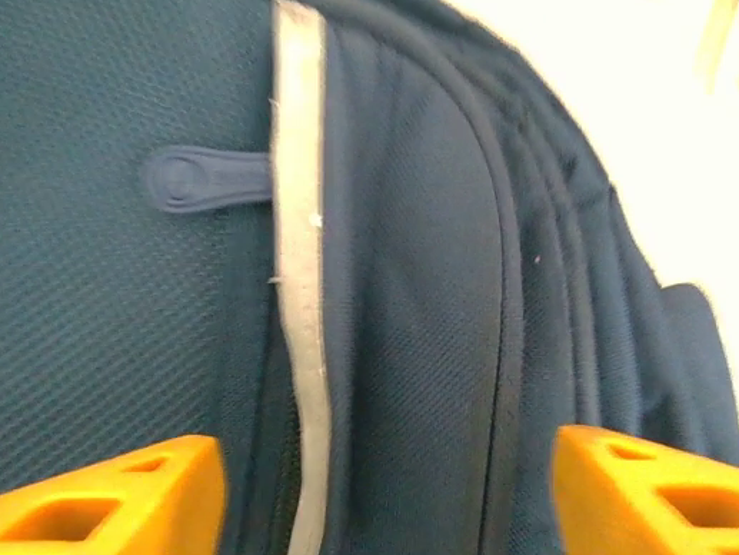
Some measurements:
- which one closer to camera, the spot at (688,529) or the spot at (702,229)?
- the spot at (688,529)
- Along the optical axis, what's the offset from the spot at (692,461) to the spot at (736,63)? I need it in cm.
- 13.4 cm
- Which has more distance from the camera: the spot at (716,255) or the spot at (555,548)?
- the spot at (716,255)
- Estimate the camera's range to the spot at (731,198). I need it in cm.
- 21.3 cm
